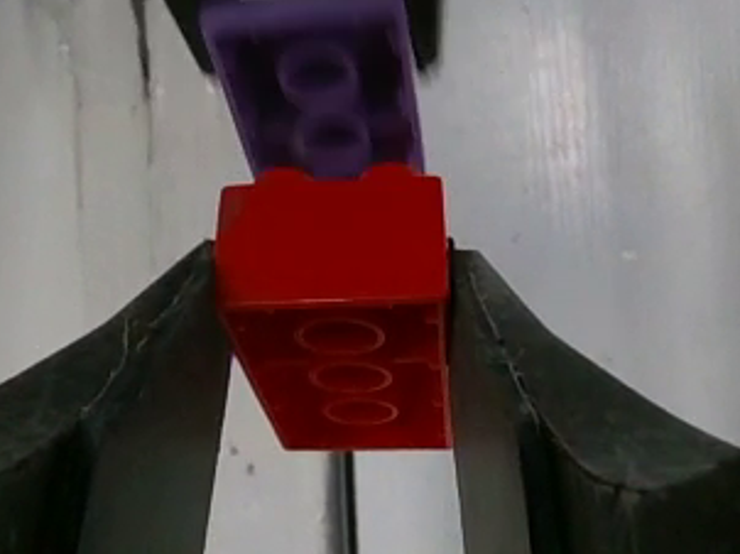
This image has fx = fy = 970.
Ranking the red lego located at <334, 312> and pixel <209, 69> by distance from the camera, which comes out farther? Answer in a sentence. Pixel <209, 69> lies farther out.
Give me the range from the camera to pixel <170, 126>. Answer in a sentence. It's 45.8 cm away.
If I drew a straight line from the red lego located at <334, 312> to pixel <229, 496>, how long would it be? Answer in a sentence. It's about 32.8 cm.
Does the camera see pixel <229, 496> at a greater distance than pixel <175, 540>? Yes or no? yes
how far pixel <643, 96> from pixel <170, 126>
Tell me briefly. Around 22.2 cm.
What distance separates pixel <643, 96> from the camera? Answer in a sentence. Its depth is about 36.5 cm.
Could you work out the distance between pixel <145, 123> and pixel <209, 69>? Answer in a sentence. My estimate is 33.1 cm.
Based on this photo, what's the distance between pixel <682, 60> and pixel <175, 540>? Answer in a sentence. My estimate is 30.5 cm.
